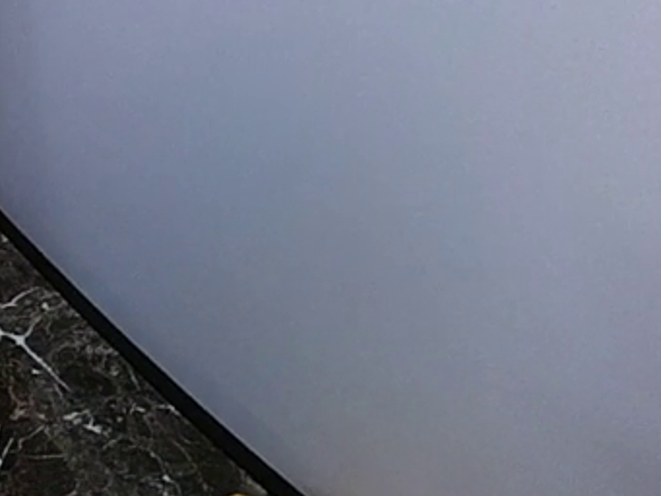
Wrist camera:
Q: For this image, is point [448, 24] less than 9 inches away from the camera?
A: No.
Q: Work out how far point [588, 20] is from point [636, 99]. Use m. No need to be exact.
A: 0.05 metres.
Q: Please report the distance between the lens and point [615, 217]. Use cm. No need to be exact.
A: 37 centimetres.
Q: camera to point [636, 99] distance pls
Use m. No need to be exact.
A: 0.34 metres.
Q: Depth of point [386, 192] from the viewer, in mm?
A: 473 millimetres.
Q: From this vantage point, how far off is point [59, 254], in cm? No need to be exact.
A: 84 centimetres.
